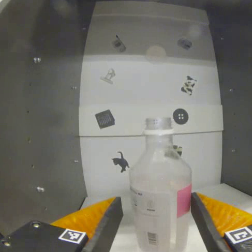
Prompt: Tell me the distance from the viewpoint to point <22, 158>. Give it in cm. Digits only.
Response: 14.1

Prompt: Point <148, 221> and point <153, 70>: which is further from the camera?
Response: point <153, 70>

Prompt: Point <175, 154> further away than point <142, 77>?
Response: No

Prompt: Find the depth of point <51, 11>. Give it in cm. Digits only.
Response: 15.5

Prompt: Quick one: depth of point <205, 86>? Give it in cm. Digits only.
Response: 38.3

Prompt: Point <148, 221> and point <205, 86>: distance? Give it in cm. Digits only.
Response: 38.5

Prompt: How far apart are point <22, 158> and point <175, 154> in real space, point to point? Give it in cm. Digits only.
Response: 15.1

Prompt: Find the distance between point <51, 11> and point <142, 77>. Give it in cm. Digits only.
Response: 28.0

